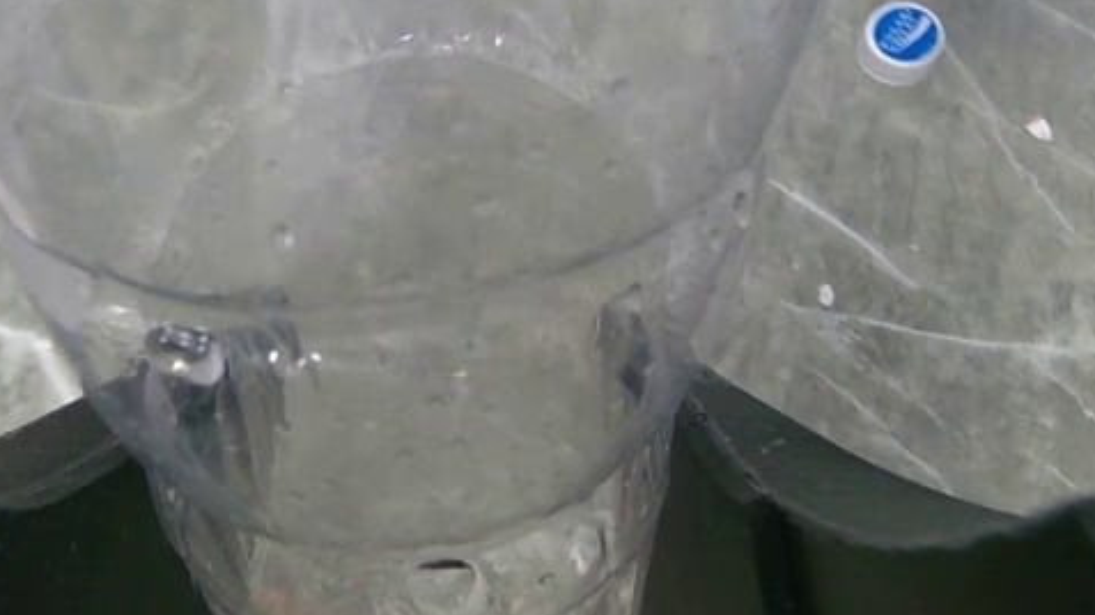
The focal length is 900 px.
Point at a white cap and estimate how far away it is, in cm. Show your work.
Position in the image: (903, 40)
Endpoints: (882, 82), (920, 6)
Apparent size = √((920 - 882)² + (82 - 6)²) = 85 px
Physical size ≈ 3.2 cm
Depth = focal length · physical size / apparent size = 900 · 3.2 / 85 = 33.9 cm
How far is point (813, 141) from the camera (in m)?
0.36
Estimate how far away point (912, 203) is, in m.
0.34
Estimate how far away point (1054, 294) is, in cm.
32.6
